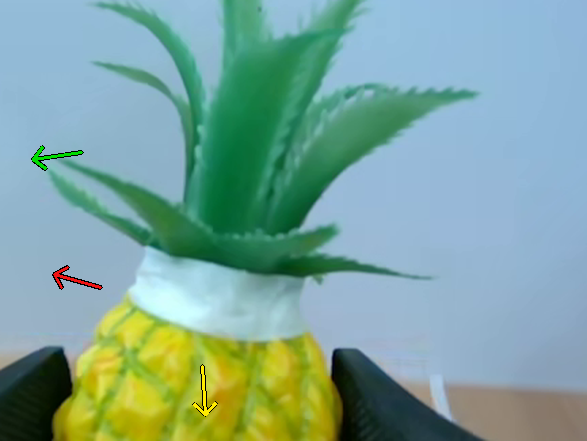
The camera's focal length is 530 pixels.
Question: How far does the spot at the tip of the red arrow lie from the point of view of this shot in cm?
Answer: 40

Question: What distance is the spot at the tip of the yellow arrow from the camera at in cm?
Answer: 8

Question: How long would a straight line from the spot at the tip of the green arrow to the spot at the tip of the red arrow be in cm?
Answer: 10

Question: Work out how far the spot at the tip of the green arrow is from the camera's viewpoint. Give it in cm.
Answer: 34

